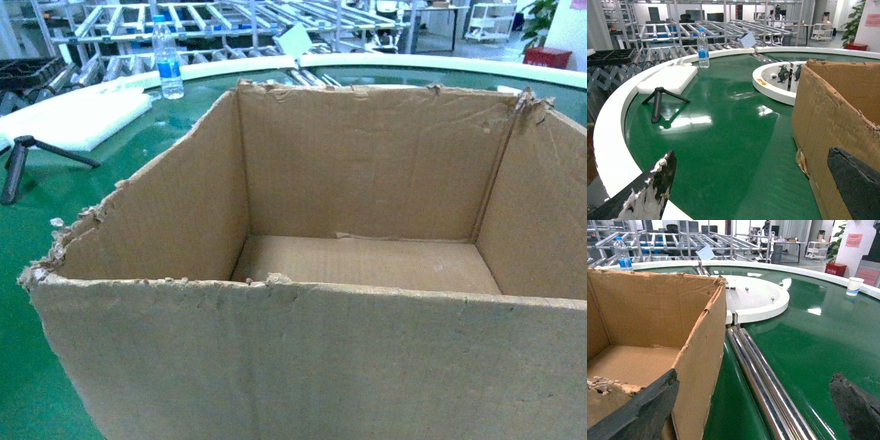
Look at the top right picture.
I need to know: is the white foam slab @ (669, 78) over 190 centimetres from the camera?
No.
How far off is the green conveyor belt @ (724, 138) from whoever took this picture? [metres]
Close to 0.507 metres.
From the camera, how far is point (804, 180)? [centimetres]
Maybe 37.4 centimetres.
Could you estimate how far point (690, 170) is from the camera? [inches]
It's 15.8 inches away.
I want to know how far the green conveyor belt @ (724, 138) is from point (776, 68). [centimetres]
I'd say 61.8 centimetres.
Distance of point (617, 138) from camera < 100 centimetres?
Yes.
